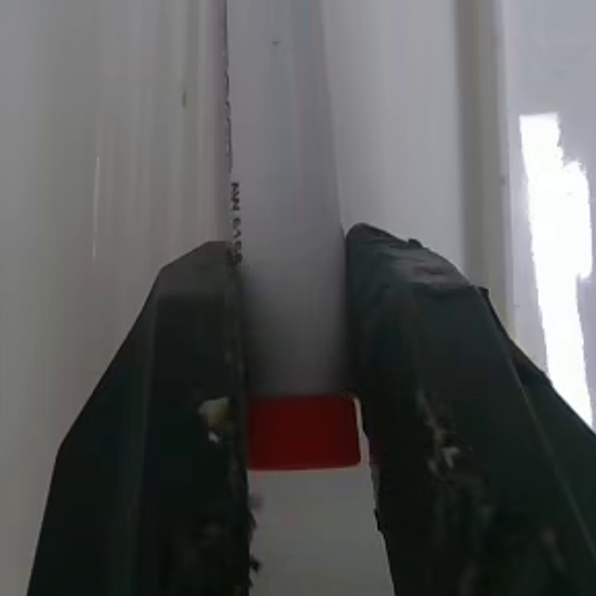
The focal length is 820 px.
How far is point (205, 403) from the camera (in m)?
0.066
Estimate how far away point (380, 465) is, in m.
0.078
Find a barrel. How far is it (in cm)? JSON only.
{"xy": [267, 87], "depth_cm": 9.7}
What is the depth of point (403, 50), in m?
0.135
